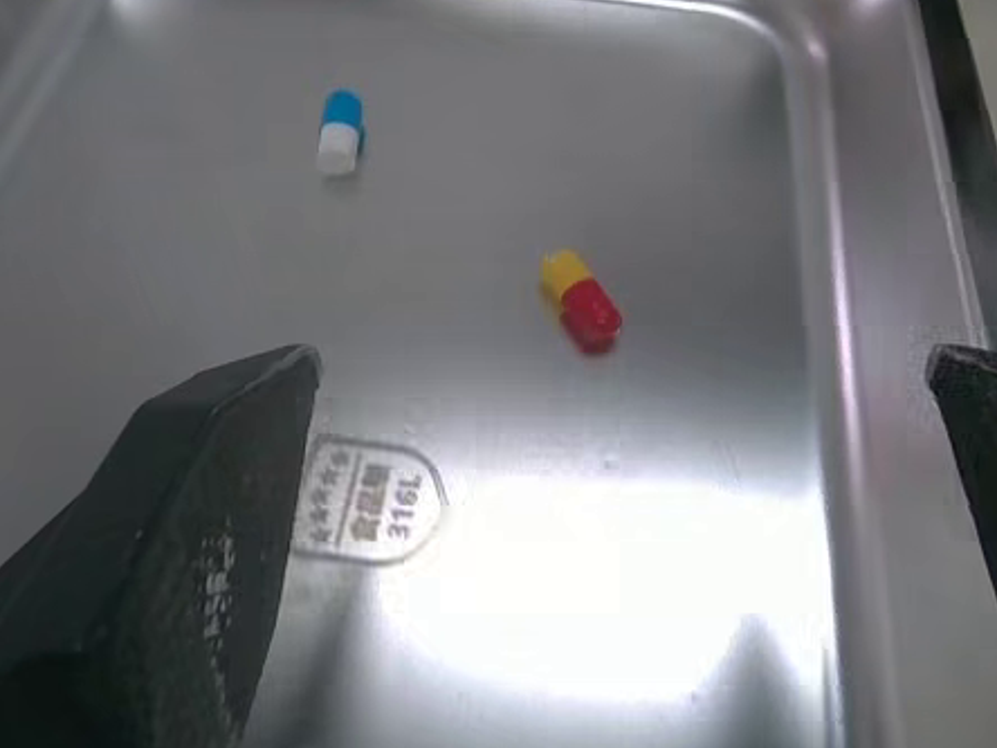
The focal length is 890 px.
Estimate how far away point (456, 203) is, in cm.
17.3
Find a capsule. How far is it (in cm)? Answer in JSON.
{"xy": [589, 317], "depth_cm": 15.3}
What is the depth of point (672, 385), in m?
0.153
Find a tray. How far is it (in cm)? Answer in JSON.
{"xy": [679, 591], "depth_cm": 13.3}
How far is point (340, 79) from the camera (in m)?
0.190
